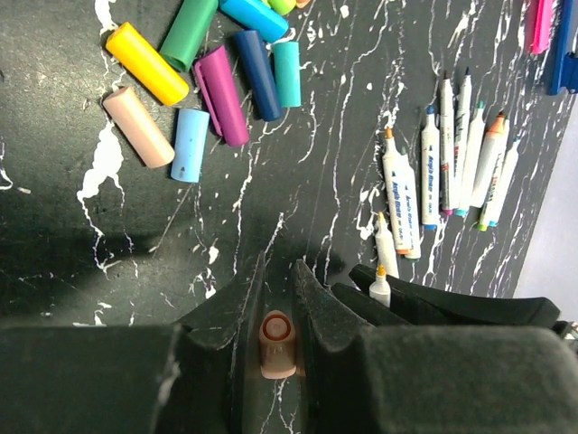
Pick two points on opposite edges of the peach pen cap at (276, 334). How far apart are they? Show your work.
Actual size ~ 2.3 cm
Endpoints: (276, 310), (278, 379)
Size in the image = sqrt((278 - 276)**2 + (379 - 310)**2) = 69 px
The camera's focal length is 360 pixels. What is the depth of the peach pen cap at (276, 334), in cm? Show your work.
Depth = focal length * actual size / size in the image = 360 * 2.3 / 69 = 12.0 cm
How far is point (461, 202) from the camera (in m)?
0.355
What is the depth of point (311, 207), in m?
0.220
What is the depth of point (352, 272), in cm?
25.4
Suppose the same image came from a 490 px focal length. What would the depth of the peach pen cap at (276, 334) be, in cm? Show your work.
Depth = focal length * actual size / size in the image = 490 * 2.3 / 69 = 16.3 cm
